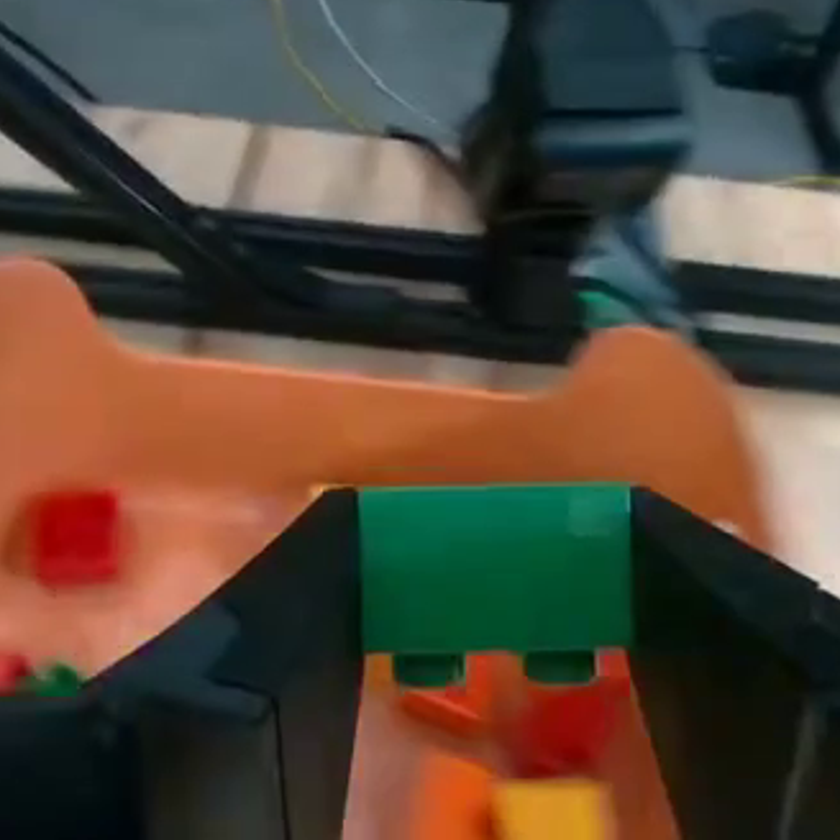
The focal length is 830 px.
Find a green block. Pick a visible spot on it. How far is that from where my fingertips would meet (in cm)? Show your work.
Where the fingertips would meet: pixel (501, 522), depth ≈ 10.9 cm
Green block: pixel (492, 562), depth ≈ 9.6 cm
Ahead = object depth - fingertip depth = 9.6 - 10.9 = -1.3 cm
Right of the fingertips ≈ -0.2 cm
Down from the fingertips ≈ 0.2 cm
Straight-line distance = √(ahead² + right² + down²) = √((-1.3)² + (-0.2)² + 0.2²) = 1.3 cm
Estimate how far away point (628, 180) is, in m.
0.334
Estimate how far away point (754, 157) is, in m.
2.089
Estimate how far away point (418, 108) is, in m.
2.024
